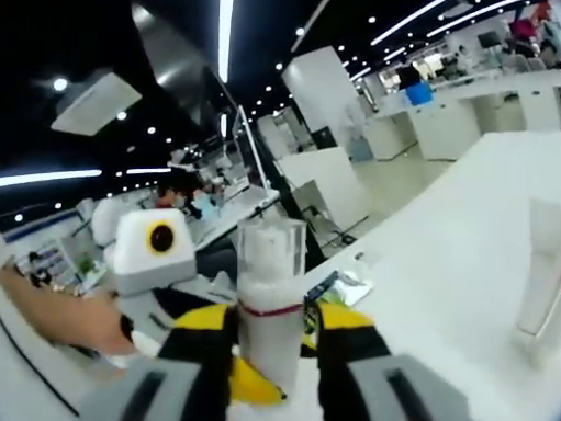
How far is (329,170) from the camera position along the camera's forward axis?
6.563 feet

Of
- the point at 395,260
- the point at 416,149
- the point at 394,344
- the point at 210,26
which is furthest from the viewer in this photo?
the point at 416,149

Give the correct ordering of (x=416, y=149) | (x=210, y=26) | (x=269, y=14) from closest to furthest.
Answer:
(x=210, y=26) → (x=269, y=14) → (x=416, y=149)

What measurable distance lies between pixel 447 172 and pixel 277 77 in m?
5.083

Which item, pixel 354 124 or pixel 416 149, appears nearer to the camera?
pixel 416 149

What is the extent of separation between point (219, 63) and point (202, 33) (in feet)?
2.139

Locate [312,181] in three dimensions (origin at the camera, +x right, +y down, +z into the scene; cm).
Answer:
(28.0, -25.5, 200.5)

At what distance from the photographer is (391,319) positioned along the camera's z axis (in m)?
0.299

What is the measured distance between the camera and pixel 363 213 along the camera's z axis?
2164 mm

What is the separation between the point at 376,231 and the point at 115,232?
542 millimetres

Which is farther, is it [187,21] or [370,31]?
[370,31]

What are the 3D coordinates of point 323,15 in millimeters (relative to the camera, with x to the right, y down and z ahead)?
(762, -3303, 2821)

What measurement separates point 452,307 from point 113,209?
1.453 feet

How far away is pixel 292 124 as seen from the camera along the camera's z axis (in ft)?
15.444

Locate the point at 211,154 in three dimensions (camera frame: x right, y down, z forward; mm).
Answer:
(-1363, -1116, 4313)

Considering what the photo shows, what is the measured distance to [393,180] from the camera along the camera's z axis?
2.636m

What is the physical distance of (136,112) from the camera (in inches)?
120.01

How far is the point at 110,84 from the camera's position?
167.2 cm

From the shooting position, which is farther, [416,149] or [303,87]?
[303,87]

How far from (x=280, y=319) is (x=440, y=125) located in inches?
113.25

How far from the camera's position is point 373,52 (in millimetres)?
4152

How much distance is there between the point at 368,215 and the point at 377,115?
1.981 metres

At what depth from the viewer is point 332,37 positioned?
3692 mm
